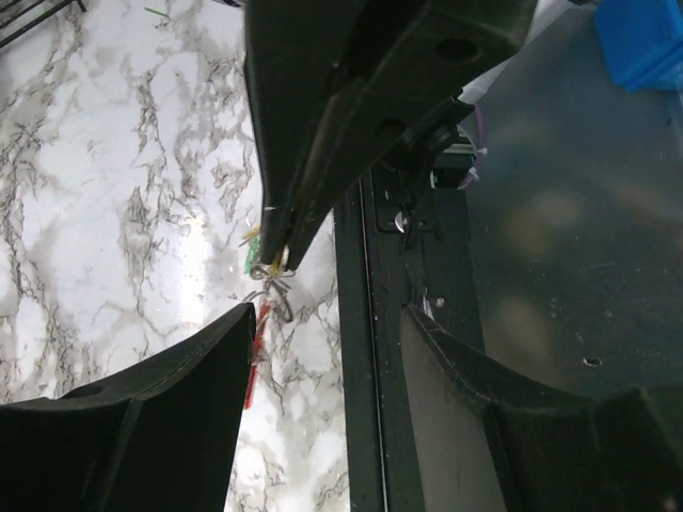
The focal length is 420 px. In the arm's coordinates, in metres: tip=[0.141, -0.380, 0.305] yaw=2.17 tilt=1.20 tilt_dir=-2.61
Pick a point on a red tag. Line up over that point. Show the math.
Red tag: pixel (264, 309)
Going straight down, the gripper lands at: (286, 367)
Gap right in the image: about -0.026 m
Gap up in the image: about 0.056 m
Image right, in the arm's axes = (cos(yaw), sin(yaw)) = (cos(2.17), sin(2.17)) = (-0.564, 0.826)
Image up, in the arm's axes = (-sin(yaw), cos(yaw)) = (-0.826, -0.564)
Move = gap right * image right + gap up * image up = -0.026 * (-0.564, 0.826) + 0.056 * (-0.826, -0.564) = (-0.032, -0.053) m
Goal = tip + move = (0.141, -0.380) + (-0.032, -0.053) = (0.109, -0.433) m
Distance to move = sqrt((-0.032)^2 + (-0.053)^2) = 0.062 m
Lined up to begin with (within 0.02 m)? 0.062 >= 0.02, so no
